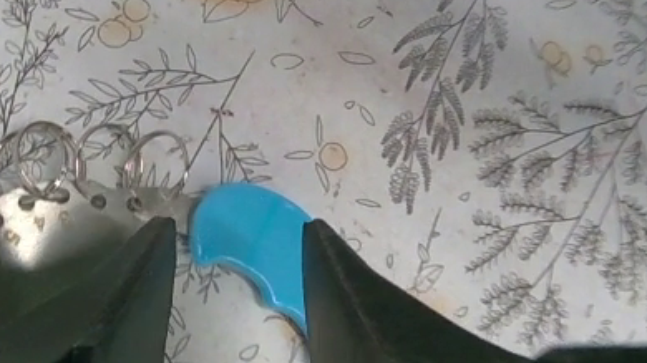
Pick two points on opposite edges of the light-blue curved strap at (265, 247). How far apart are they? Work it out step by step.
Real size ~ 2.5 cm
Edges: (246, 276), (294, 206)
Apparent size = sqrt((294 - 246)**2 + (276 - 206)**2) = 85 px
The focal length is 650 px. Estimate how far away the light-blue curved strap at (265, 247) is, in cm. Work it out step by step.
Depth = focal length * real size / apparent size = 650 * 2.5 / 85 = 19.1 cm
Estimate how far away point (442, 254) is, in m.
0.208
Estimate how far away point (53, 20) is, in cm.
18.7
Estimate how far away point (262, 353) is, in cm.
18.5
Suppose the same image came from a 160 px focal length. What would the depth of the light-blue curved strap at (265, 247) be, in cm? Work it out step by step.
Depth = focal length * real size / apparent size = 160 * 2.5 / 85 = 4.7 cm
